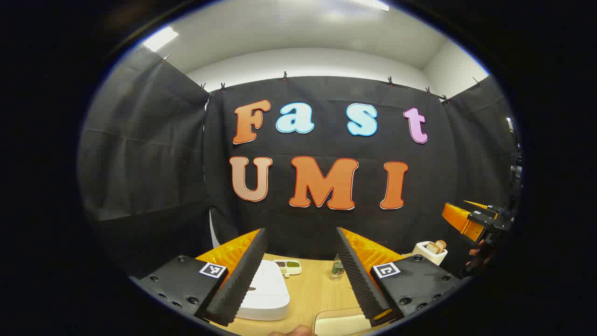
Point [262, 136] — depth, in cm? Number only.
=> 88.0
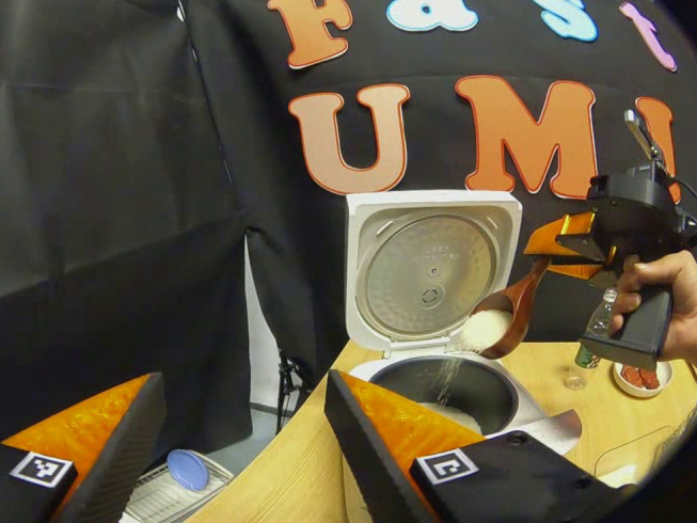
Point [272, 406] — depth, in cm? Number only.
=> 129.6
